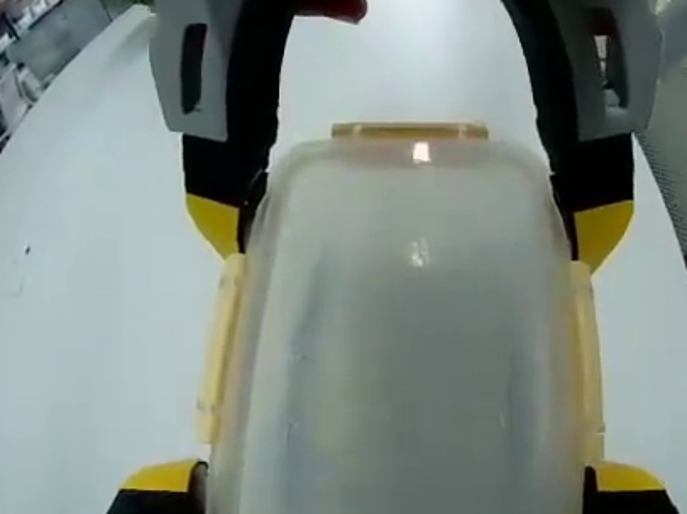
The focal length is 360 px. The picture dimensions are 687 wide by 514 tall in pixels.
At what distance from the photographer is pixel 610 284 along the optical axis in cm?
15.6

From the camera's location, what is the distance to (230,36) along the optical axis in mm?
74

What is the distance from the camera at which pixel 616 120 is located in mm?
63

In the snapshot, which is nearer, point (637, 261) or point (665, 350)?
point (665, 350)

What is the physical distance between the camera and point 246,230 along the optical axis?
0.12 meters

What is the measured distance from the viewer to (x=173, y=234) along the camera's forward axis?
0.23 m

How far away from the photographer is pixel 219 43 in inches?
2.97

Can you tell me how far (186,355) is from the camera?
0.611 feet

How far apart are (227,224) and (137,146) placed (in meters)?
0.28

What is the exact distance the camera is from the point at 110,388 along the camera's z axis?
0.617ft

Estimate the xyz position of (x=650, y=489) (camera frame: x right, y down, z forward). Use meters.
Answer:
(0.079, 0.061, 0.052)

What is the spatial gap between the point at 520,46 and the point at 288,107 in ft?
0.76

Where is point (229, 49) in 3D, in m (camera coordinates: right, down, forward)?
(-0.031, -0.053, 0.077)

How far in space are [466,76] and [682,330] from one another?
0.25 m

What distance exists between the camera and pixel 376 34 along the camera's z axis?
1.047ft

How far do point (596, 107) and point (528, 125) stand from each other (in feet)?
0.61

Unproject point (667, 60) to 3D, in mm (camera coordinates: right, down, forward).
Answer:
(264, -189, 178)

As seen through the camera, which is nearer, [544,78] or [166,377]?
[544,78]

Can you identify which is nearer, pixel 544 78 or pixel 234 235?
pixel 544 78

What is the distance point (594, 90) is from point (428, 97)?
0.688 feet

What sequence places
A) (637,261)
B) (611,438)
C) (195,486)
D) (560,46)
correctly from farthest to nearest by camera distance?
(637,261)
(611,438)
(195,486)
(560,46)

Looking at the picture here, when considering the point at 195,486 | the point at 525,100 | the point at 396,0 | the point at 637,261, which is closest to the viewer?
the point at 195,486

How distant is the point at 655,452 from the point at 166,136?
0.43 metres
